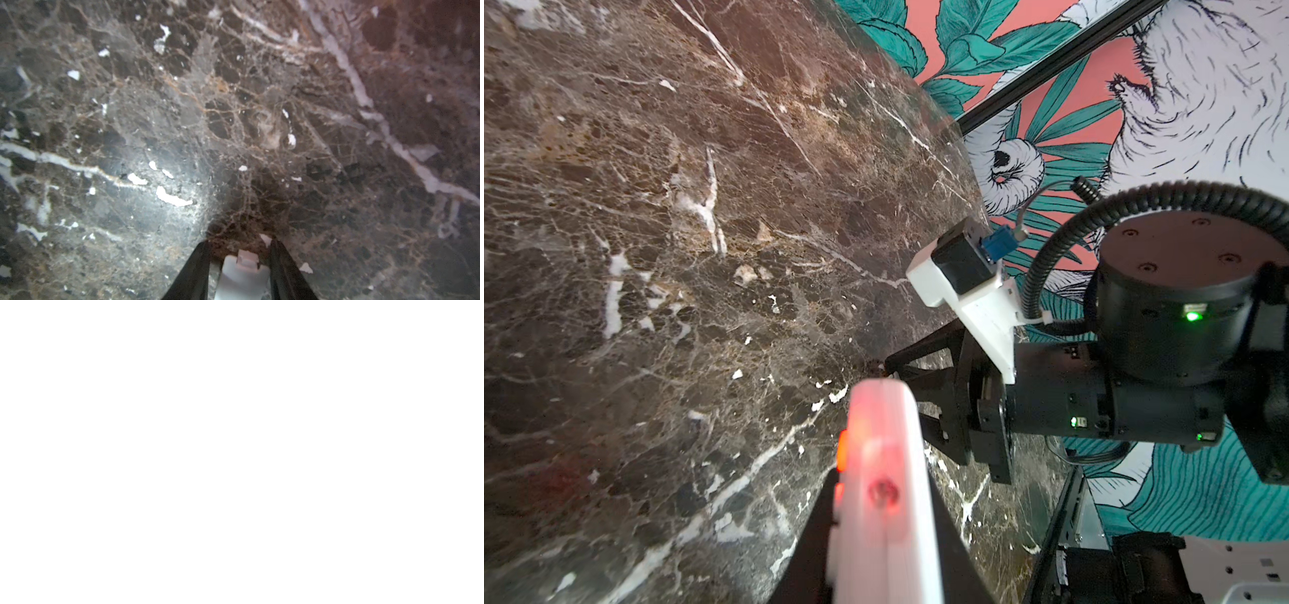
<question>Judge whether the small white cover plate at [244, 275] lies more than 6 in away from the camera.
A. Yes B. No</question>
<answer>B</answer>
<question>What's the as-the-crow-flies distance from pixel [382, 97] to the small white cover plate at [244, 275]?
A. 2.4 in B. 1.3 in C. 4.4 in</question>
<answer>C</answer>
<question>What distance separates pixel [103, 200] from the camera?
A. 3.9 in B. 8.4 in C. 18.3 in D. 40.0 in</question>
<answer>A</answer>
